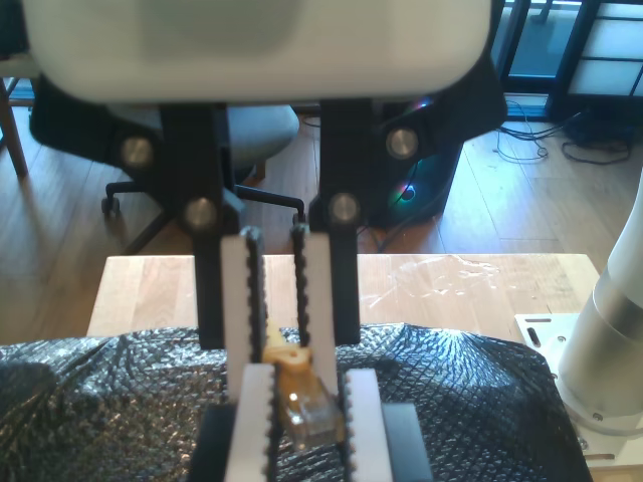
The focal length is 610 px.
Looking at this photo, is the point at 136,343 or the point at 47,455 farther from where the picture was taken? The point at 136,343 is further.
Please report the distance between the lens and the point at 42,232. A rough figure will do. Maybe 70 inches.
How much distance lies between the point at 136,343 and the point at 42,232, point to point? A rough figure will do. Approximately 55 inches.
